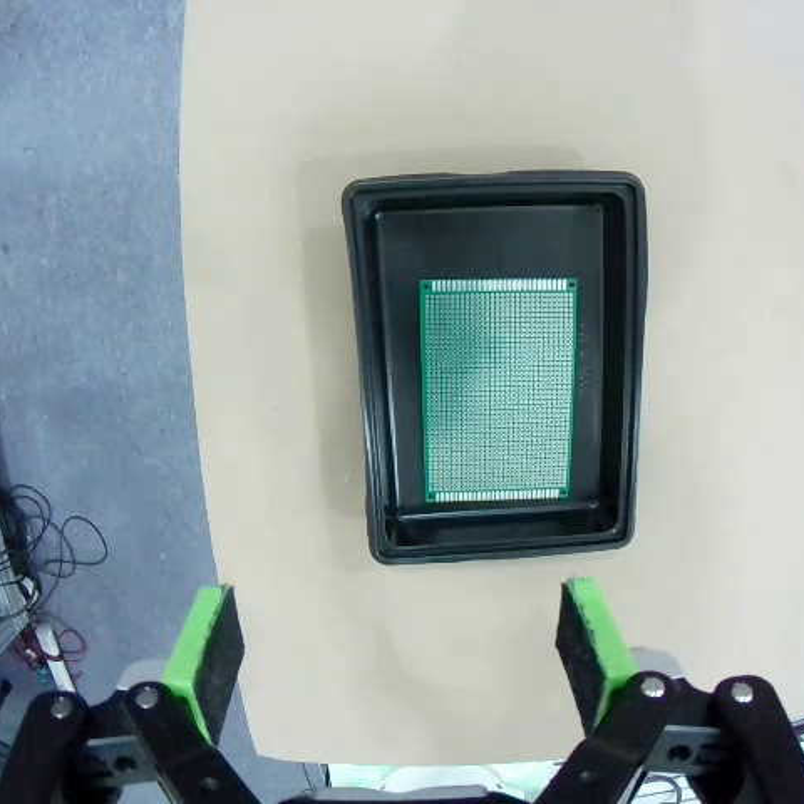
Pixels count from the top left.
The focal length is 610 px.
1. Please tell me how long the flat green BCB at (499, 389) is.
Maybe 11.9 cm.
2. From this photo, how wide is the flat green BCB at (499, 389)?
Somewhere near 8.1 cm.
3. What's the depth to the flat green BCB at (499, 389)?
Depth: 30.9 cm.
